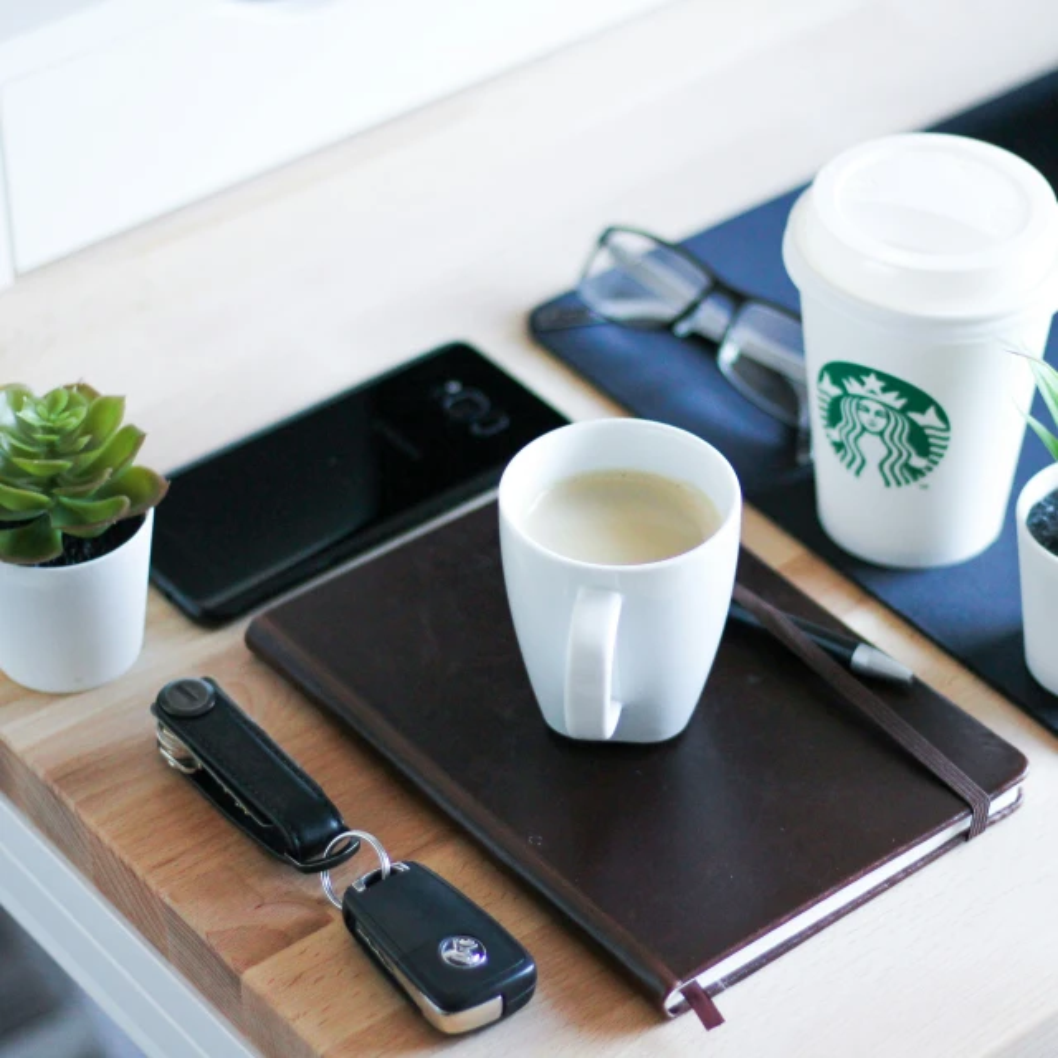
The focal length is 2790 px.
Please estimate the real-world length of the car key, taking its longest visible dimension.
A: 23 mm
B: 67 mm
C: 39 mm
B
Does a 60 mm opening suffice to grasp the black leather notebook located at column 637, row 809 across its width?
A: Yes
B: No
B
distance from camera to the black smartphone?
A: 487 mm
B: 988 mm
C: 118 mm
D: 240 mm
B
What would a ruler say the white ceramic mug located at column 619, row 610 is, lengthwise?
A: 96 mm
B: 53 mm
A
